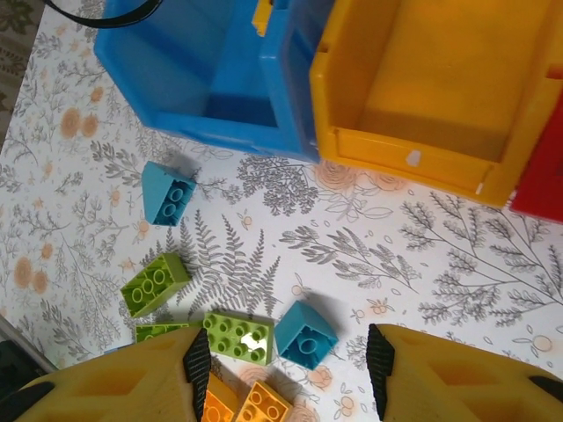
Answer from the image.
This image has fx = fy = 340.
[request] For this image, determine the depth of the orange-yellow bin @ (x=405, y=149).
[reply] The distance between the lens and the orange-yellow bin is 20.5 cm.
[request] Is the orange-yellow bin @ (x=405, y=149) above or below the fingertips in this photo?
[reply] The orange-yellow bin @ (x=405, y=149) appears above the fingertips in the photo.
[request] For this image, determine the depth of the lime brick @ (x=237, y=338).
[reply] The distance between the lens and the lime brick @ (x=237, y=338) is 28.0 cm.
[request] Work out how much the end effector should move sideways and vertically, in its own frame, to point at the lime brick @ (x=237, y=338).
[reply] Aligning the claw with the lime brick @ (x=237, y=338) in the gripper's own frame takes 3.8 cm left and 14.2 cm down.
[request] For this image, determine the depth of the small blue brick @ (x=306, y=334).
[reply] The distance between the lens and the small blue brick @ (x=306, y=334) is 24.3 cm.
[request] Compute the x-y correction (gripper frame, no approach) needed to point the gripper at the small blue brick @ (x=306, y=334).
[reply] The alignment correction needed for the small blue brick @ (x=306, y=334) in the gripper frame is 1.6 cm right and 11.1 cm down.
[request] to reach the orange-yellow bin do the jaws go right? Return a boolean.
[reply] True
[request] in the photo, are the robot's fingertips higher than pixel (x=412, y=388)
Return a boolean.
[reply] True.
